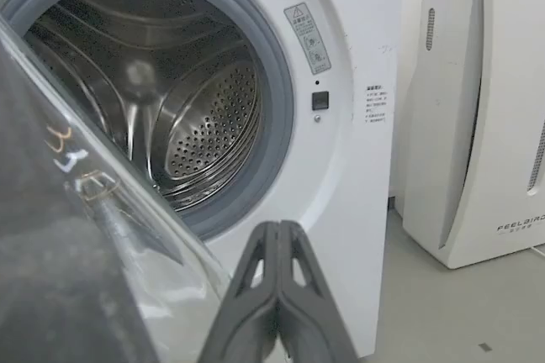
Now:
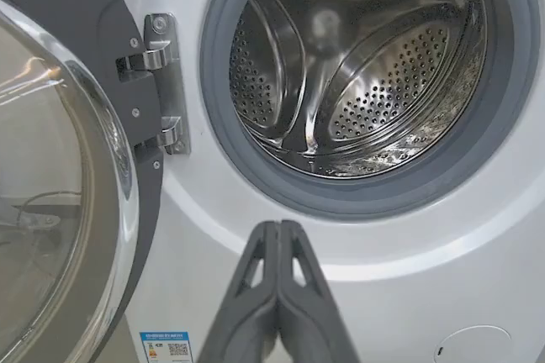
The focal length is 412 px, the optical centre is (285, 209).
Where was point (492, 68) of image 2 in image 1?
[260, 97]
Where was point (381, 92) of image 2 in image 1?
[209, 128]
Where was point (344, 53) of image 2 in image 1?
[162, 97]
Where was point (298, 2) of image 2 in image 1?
[107, 56]
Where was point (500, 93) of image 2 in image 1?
[270, 117]
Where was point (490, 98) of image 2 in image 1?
[265, 122]
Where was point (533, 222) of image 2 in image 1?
[328, 220]
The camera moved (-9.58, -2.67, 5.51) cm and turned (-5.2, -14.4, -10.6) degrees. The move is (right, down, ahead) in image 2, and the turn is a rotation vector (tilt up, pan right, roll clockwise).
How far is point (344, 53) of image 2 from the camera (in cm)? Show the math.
Same point in image 1: (162, 97)
Lens distortion: small
Corrected for the turn = (162, 97) rotated by (5.2, 14.4, 10.6) degrees = (292, 49)
Shift in x = 292 - 344 = -52 px
Pixels from centre = 292 - 285 = 7 px
Depth = (focal length * move right - pixels from centre * move ahead) / shift = (412 * (-9.58) - 7 * 5.51) / (-52) = (-3946.96 - 38.57) / (-52) = -3985.53 / (-52) = 76.6 cm
